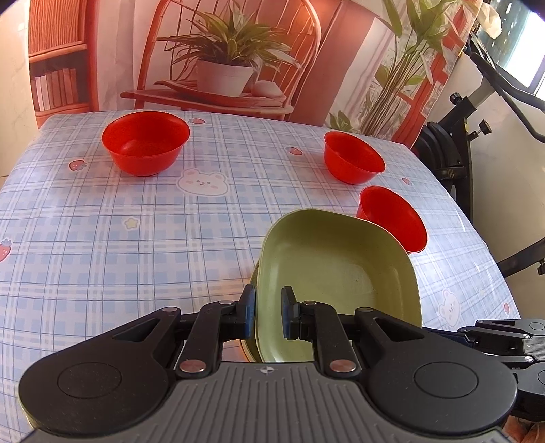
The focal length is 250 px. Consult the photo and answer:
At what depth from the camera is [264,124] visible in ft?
1.477

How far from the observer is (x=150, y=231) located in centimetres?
23.4

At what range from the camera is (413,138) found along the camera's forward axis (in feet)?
2.516

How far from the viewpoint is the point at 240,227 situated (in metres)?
0.273

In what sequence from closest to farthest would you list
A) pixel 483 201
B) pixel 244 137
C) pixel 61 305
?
pixel 61 305, pixel 244 137, pixel 483 201

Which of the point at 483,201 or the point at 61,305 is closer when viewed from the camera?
the point at 61,305

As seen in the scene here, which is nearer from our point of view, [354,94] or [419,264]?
[419,264]

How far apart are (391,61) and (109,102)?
2.441 feet

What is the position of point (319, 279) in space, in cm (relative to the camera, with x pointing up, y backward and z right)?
(-4.1, -19.7, 3.9)

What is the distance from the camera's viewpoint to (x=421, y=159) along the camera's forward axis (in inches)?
33.86

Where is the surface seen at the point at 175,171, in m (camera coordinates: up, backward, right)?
(0.071, -0.299, -0.118)

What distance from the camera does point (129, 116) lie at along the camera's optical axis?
0.273 meters

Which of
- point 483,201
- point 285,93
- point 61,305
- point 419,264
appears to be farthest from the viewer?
point 483,201

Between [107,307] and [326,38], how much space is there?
25.53 inches

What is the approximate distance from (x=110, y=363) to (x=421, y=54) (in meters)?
0.859

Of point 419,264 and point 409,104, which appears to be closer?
point 419,264

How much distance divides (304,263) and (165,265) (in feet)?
0.408

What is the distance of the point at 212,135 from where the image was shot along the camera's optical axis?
37.3 centimetres

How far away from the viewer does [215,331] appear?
77 millimetres

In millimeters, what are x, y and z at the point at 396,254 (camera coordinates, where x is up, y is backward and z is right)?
(-22, -198, 107)

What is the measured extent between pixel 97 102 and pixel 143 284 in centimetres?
51.8

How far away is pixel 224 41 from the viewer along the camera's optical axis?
0.429 m

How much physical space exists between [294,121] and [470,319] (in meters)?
0.638
